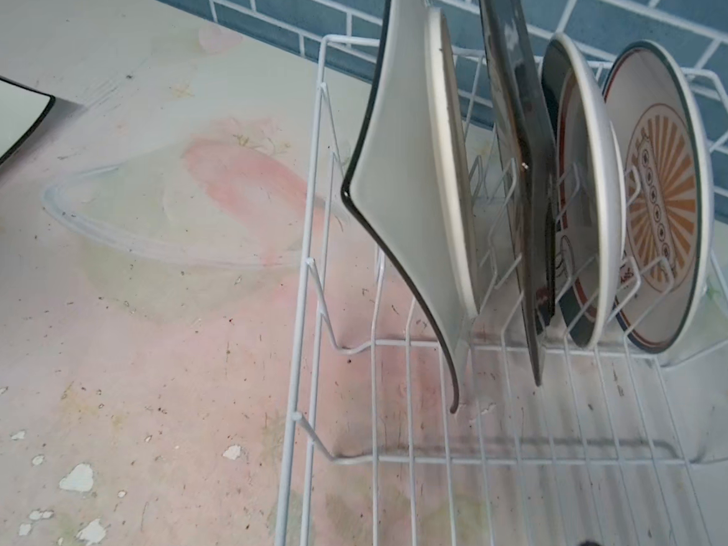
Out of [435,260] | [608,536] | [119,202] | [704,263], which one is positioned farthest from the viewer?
[119,202]

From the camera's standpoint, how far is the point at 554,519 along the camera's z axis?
0.28 m

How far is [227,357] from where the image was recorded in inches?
13.07

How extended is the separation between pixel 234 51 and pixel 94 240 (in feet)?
0.91

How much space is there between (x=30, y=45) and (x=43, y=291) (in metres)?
0.32

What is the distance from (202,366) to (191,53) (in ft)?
1.22

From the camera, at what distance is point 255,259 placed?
382 mm

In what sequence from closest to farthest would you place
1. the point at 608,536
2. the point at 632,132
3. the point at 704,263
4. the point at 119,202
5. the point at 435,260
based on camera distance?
the point at 435,260
the point at 704,263
the point at 608,536
the point at 632,132
the point at 119,202

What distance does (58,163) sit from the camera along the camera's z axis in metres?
0.43

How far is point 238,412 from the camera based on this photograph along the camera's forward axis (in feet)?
1.01

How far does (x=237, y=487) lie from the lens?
11.06 inches

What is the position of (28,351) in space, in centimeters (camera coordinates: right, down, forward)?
(-25.6, 5.8, 32.5)

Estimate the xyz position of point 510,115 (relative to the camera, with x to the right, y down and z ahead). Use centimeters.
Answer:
(5.8, -5.6, 17.1)

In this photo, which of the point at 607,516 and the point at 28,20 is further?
the point at 28,20

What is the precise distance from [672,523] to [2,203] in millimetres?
604

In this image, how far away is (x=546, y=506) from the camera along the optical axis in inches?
11.12

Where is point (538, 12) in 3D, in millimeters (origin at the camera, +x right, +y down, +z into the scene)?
(165, -226, 426)

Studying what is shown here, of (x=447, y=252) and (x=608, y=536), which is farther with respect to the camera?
(x=608, y=536)

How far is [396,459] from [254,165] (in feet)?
0.99

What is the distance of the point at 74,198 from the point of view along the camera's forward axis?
405mm

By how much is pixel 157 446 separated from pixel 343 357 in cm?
14.8

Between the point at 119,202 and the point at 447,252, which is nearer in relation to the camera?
the point at 447,252

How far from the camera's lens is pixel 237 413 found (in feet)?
1.01
